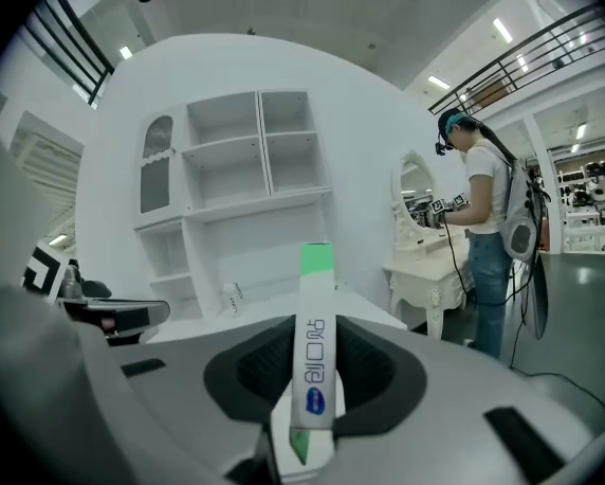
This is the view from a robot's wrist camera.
Depth to the point at x=296, y=281, please. Tell me briefly.
95.9 cm, roughly.
Depth to the point at x=359, y=184, please. Tell me briefly.
103.3 cm, roughly.
Depth to the point at x=173, y=208, please. Tell me briefly.
61.5 cm, roughly.
Depth to the point at x=260, y=213, please. Tell me briefly.
93.3 cm, roughly.
Depth to the point at x=403, y=195, please. Tell me briefly.
109.4 cm, roughly.
Depth to the point at x=432, y=317, please. Tell me briefly.
67.5 cm, roughly.
What distance is the point at x=292, y=289 from the camera at? Answer in a sentence.
That's 95.5 cm.
Length of the straight line joining the point at x=260, y=213 and the point at x=173, y=208? Tell me briefly.
Just about 46.1 cm.
